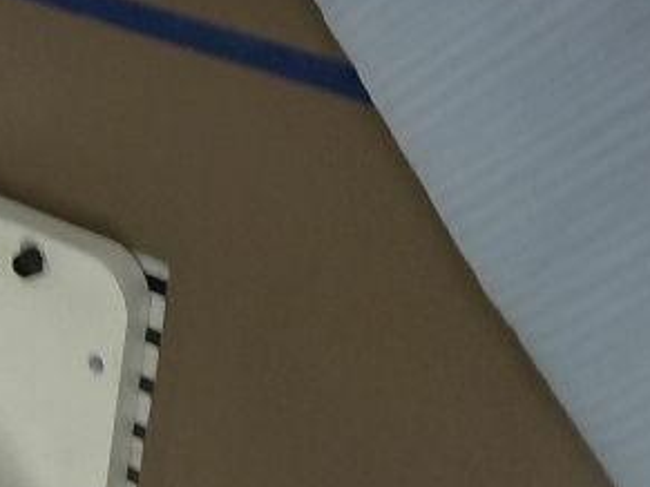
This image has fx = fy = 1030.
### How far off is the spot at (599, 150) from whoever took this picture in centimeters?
Its depth is about 27.6 centimeters.

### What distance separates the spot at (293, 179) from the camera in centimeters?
Estimated at 32.2 centimeters.

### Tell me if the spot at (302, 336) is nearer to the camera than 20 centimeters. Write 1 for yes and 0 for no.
0

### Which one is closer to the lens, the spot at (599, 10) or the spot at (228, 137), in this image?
The spot at (599, 10) is nearer the lens.

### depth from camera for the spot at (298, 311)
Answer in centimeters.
That's 33.6 centimeters.

